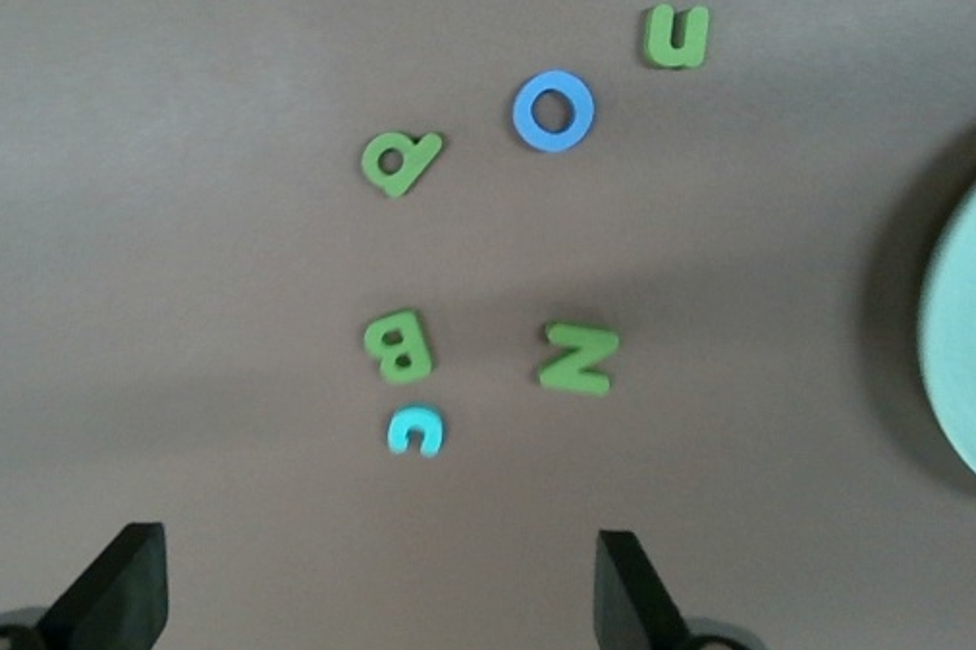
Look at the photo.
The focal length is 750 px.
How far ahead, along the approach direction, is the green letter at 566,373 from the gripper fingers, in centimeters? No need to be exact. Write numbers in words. seventeen centimetres
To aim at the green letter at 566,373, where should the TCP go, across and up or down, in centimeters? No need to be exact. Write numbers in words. right seven centimetres and up one centimetre
